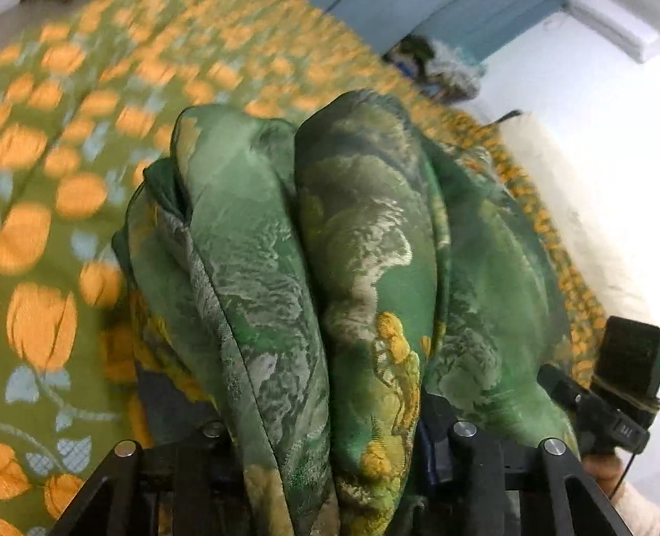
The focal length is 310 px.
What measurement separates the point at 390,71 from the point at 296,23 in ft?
2.265

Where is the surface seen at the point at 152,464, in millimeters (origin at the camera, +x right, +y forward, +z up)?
(-46, 59, -49)

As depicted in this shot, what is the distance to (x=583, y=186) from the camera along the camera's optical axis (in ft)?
3.974

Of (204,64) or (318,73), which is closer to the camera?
(204,64)

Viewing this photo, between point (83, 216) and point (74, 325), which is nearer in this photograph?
point (74, 325)

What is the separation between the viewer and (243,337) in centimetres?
7.1

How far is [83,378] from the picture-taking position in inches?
4.64

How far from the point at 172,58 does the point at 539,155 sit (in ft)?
5.968

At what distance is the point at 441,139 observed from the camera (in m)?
1.161

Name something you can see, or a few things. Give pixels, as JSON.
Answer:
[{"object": "bedspread", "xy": [38, 168]}]

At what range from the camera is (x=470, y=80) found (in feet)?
6.420

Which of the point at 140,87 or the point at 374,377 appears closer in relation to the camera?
the point at 374,377

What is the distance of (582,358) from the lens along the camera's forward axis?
933 mm

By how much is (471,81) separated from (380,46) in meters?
0.765

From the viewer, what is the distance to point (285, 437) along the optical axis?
0.063 metres

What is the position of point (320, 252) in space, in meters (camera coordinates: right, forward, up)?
(-0.003, 0.092, 0.004)

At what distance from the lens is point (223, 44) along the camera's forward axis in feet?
1.282
